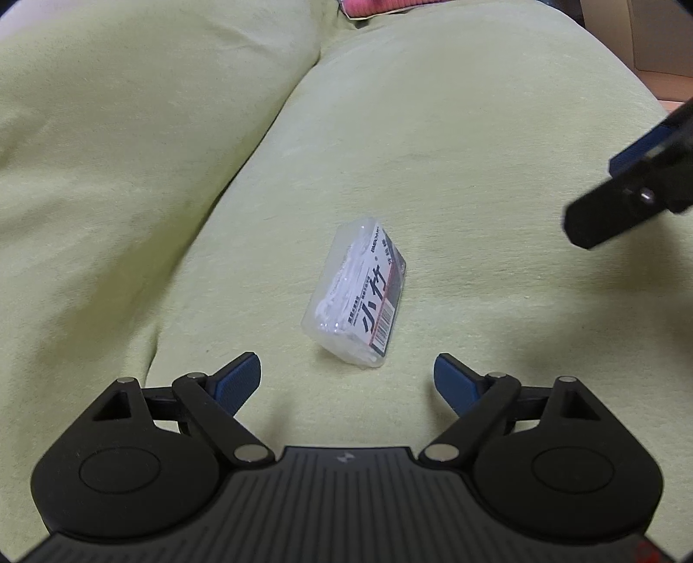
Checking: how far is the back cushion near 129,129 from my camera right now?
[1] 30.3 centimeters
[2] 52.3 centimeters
1
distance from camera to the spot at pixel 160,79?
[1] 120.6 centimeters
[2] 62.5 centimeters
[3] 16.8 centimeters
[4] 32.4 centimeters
4
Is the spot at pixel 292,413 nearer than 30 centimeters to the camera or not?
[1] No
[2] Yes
2
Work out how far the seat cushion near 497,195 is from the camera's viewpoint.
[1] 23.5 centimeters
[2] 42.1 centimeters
1
